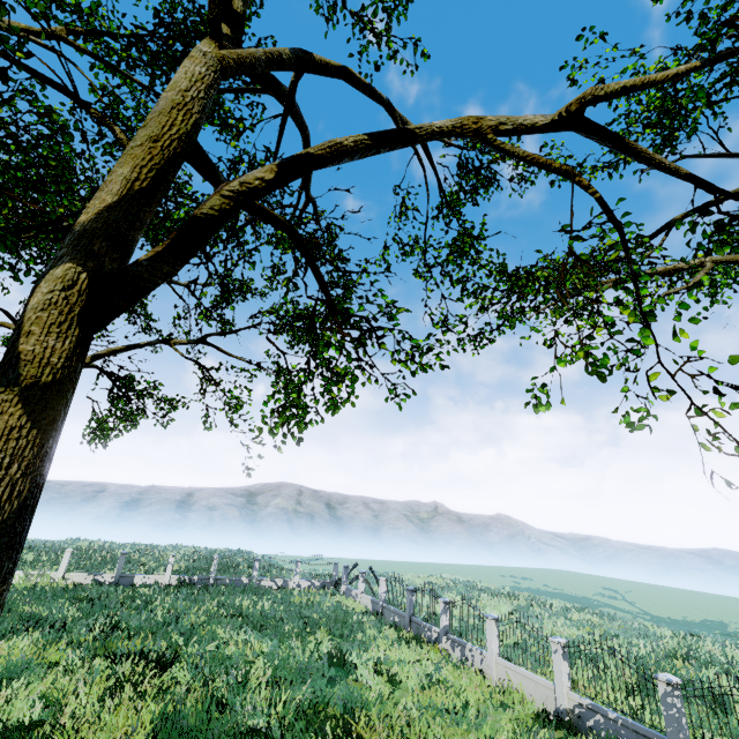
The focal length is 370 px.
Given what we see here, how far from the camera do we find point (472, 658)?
15273mm

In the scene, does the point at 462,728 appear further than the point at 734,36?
Yes

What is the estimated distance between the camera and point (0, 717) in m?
9.38

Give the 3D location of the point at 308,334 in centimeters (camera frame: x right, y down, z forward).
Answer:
(-160, -93, 974)

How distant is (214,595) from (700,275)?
1185 inches

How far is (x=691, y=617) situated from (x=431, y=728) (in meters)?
40.4

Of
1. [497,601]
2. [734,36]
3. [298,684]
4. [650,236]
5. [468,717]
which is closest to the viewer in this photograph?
[734,36]

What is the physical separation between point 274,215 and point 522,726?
555 inches

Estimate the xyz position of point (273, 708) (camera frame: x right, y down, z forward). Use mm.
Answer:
(-2685, 9437, 10289)

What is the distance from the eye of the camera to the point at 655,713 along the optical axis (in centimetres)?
1238

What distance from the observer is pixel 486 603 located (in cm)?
2848

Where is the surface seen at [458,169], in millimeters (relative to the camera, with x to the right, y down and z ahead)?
(4125, -9234, 17031)

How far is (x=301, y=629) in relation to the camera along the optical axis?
19.0 m

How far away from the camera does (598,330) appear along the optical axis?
11.0 metres

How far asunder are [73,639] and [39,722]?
6.44m

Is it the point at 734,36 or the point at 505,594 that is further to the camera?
the point at 505,594

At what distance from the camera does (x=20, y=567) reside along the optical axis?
25281 mm

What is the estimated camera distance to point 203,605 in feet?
67.9

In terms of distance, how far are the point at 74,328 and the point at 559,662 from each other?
15691 millimetres

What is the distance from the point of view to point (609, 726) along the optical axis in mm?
10328

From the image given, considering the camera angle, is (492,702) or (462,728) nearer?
(462,728)

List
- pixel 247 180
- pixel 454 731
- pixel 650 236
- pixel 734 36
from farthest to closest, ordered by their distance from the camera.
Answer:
pixel 650 236 > pixel 454 731 > pixel 734 36 > pixel 247 180

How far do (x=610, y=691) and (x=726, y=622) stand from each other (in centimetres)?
3285
